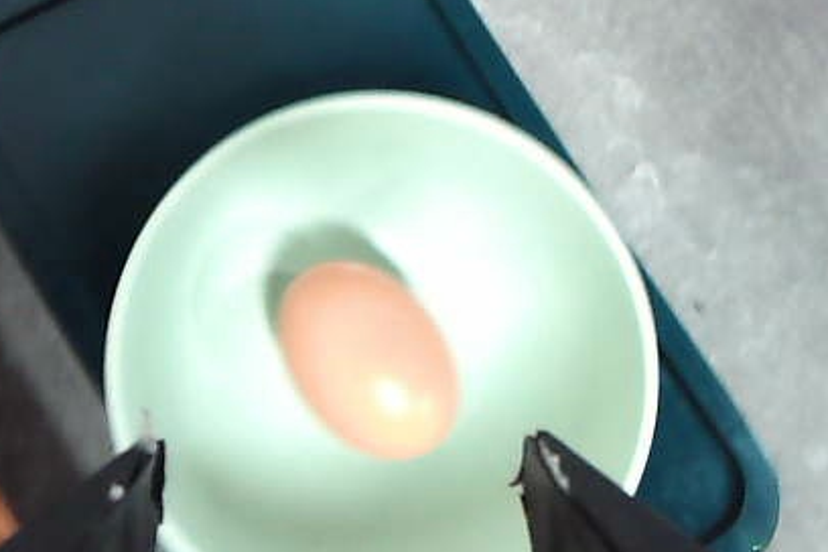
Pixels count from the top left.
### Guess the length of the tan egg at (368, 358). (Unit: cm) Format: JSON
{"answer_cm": 6.3}

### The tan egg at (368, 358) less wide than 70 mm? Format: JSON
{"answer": true}

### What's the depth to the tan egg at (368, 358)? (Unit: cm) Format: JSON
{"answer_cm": 26.6}

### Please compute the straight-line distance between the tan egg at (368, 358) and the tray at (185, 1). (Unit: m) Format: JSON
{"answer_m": 0.129}

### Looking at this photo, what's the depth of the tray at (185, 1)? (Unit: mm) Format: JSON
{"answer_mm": 296}

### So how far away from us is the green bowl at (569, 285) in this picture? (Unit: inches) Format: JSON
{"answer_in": 10.2}

